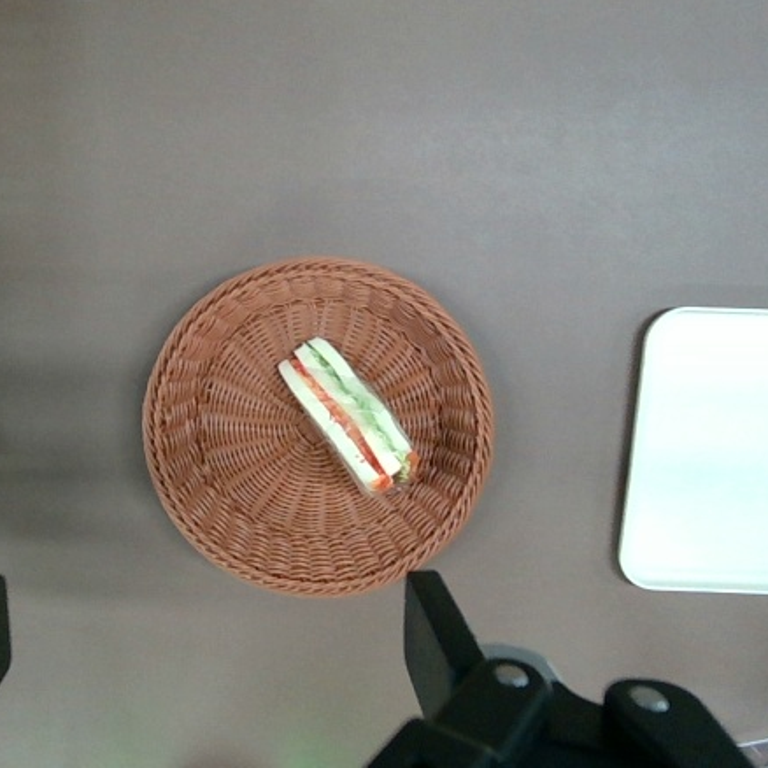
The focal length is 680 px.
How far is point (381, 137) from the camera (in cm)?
58.2
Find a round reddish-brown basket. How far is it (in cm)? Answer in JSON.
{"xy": [225, 453], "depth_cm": 62.0}
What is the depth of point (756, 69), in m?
0.562
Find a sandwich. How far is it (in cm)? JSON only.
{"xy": [346, 416], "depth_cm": 52.8}
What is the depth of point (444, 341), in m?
0.560
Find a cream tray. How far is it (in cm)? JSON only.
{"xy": [742, 453], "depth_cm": 61.4}
